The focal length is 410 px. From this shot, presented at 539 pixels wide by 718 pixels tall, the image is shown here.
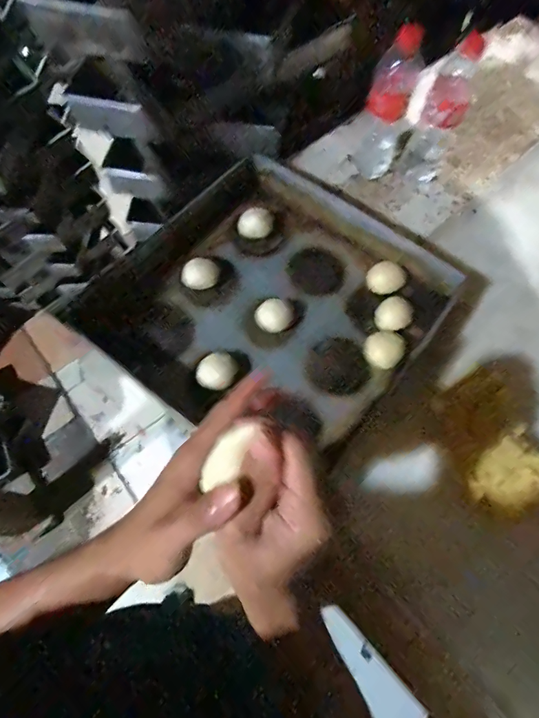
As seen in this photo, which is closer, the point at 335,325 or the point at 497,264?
the point at 335,325

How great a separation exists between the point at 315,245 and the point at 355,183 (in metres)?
0.17

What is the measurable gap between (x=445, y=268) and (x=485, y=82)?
52.6 cm

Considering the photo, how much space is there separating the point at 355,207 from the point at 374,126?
0.17 metres

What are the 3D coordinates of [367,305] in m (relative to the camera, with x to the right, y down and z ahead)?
(0.150, -0.082, 0.631)

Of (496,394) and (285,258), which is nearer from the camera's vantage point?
(496,394)

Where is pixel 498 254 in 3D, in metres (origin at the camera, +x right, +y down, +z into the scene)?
(0.412, -0.189, 0.740)

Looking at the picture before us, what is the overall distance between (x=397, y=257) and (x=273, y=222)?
0.694ft

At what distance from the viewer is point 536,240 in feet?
2.45

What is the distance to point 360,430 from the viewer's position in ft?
1.83

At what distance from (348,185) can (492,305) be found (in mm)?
336

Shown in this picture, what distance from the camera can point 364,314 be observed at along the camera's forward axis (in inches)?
24.40

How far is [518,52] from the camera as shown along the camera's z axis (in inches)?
37.37

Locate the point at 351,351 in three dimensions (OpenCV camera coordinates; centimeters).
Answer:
(11.8, -1.1, 59.2)

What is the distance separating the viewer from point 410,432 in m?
0.56

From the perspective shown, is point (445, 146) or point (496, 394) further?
point (445, 146)

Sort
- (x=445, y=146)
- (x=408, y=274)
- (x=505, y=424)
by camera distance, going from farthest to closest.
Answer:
(x=445, y=146) → (x=408, y=274) → (x=505, y=424)

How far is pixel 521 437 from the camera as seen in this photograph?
0.52 metres

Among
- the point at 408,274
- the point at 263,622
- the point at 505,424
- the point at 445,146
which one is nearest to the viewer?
the point at 263,622

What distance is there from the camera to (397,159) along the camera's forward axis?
0.77 meters

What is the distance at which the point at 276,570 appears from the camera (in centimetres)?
23.8

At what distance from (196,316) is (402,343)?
0.31m

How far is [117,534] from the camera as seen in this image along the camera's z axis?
0.28 meters
